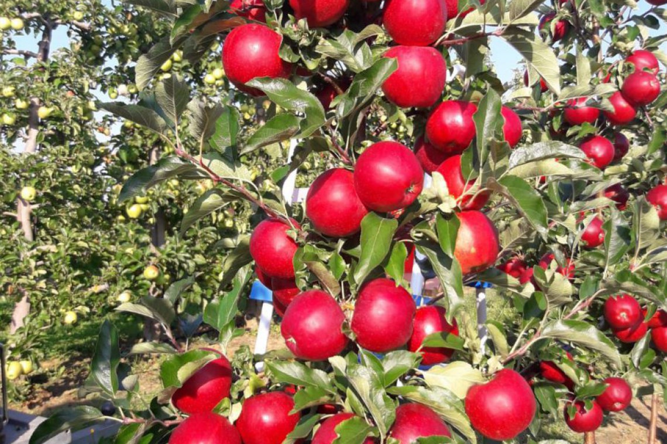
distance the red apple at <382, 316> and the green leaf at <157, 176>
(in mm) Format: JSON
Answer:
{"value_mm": 283}
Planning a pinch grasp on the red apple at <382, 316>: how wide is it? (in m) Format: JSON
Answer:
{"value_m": 0.079}
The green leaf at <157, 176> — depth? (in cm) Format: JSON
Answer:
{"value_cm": 71.7}
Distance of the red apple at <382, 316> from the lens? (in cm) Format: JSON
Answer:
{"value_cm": 70.7}
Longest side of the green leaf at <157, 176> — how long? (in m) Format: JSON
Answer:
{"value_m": 0.086}
